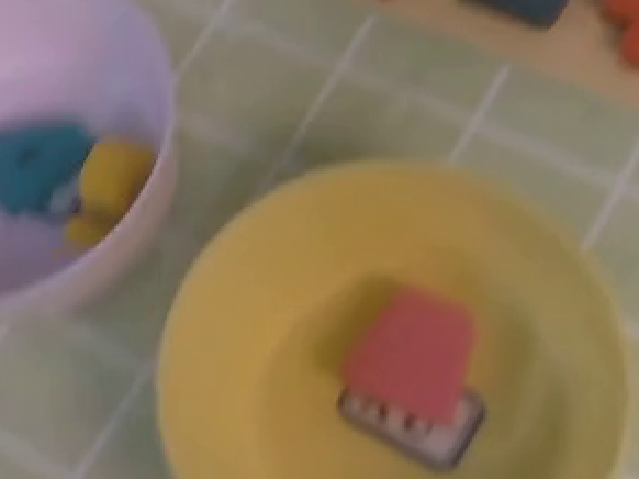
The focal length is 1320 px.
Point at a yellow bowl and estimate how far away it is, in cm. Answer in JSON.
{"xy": [277, 330], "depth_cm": 38.6}
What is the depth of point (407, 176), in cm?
36.0
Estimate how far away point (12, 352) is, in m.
0.408
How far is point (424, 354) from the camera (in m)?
0.367
